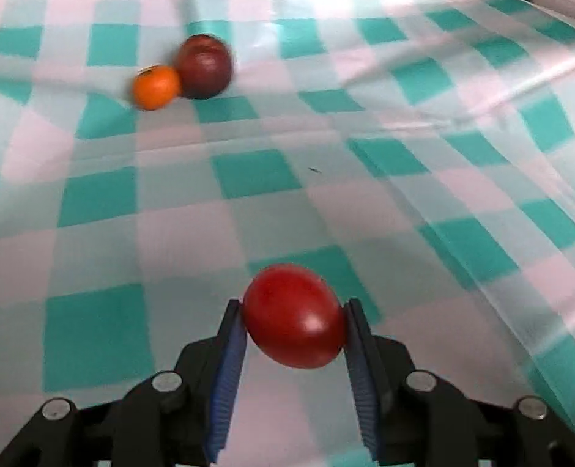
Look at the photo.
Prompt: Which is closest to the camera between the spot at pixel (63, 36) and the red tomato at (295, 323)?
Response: The red tomato at (295, 323)

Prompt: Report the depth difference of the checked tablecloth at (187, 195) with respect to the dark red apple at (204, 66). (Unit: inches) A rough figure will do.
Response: -3 inches

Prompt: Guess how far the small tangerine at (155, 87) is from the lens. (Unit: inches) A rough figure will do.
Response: 12 inches

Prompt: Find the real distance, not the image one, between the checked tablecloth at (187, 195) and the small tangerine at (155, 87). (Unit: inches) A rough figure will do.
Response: 6 inches

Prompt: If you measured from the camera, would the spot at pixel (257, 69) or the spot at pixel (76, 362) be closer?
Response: The spot at pixel (76, 362)

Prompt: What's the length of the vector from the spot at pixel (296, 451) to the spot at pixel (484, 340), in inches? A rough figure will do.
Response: 4 inches

